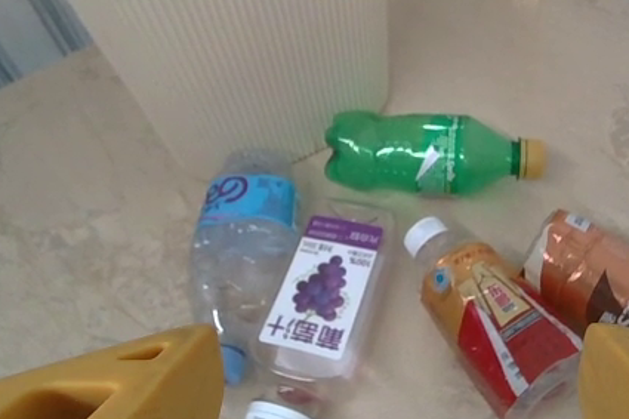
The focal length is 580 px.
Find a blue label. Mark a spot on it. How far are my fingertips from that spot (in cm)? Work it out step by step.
Where the fingertips would meet: pixel (401, 351), depth ≈ 9.4 cm
Blue label: pixel (239, 197), depth ≈ 40.4 cm
Ahead = object depth - fingertip depth = 40.4 - 9.4 = 31.0 cm
Right of the fingertips ≈ -11.0 cm
Down from the fingertips ≈ 0.5 cm
Straight-line distance = √(ahead² + right² + down²) = √(31.0² + (-11.0)² + 0.5²) = 32.9 cm
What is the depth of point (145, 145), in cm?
51.3
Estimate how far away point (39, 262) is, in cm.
43.9
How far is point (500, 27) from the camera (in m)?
0.591
